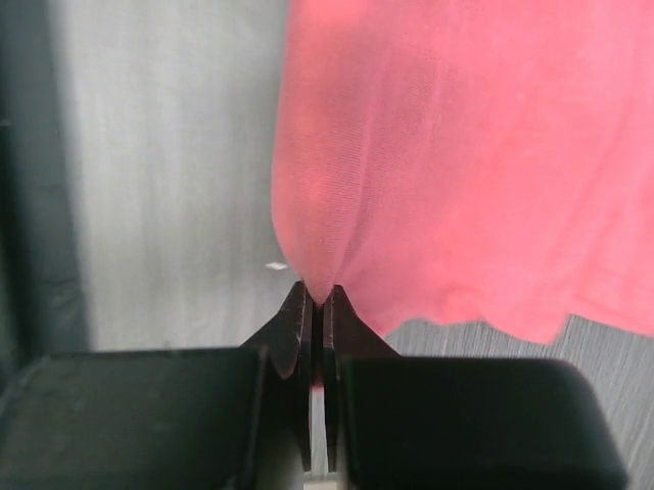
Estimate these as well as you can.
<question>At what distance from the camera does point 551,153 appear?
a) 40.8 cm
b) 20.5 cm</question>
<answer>b</answer>
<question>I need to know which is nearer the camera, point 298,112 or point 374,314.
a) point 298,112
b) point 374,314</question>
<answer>a</answer>
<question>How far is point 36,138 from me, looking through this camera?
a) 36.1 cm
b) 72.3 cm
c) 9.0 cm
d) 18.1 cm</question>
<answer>d</answer>
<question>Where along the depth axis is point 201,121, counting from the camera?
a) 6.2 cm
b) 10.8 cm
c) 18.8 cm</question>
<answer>c</answer>
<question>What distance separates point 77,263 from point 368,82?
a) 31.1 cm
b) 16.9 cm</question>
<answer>b</answer>
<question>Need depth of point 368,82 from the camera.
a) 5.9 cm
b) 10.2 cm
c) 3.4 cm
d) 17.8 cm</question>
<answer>d</answer>
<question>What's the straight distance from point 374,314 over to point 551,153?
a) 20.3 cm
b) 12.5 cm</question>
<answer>b</answer>
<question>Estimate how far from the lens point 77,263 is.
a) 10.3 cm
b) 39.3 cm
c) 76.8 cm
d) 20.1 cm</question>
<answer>d</answer>
